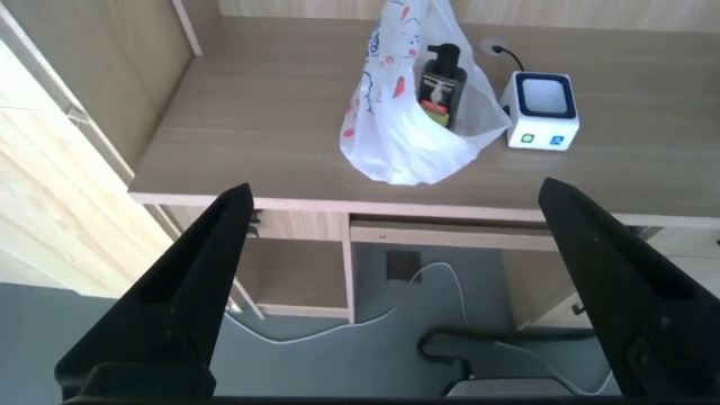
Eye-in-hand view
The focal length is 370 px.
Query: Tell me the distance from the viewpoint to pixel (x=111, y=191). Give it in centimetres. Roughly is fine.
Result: Roughly 61cm.
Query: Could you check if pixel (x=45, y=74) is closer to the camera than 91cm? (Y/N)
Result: Y
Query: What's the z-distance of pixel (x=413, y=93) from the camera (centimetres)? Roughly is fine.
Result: Looks like 45cm.
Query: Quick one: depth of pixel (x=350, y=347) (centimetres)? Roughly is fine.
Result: Pixel (x=350, y=347) sits about 109cm away.
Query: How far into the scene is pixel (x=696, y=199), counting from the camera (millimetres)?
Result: About 540mm from the camera.
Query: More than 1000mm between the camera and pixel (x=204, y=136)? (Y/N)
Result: N
